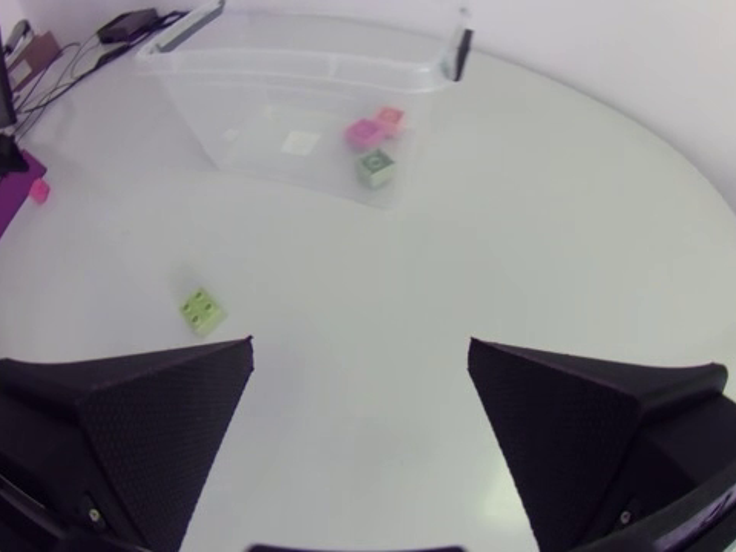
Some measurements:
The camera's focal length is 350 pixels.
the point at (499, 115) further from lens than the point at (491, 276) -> yep
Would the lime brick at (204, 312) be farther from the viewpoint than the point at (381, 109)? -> yep
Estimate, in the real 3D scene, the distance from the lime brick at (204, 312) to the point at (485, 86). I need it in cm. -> 47.9
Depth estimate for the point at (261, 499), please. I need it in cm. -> 23.1
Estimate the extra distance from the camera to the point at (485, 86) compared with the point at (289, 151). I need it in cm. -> 13.3
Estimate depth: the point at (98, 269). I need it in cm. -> 32.6
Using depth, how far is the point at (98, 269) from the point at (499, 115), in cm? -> 55.2
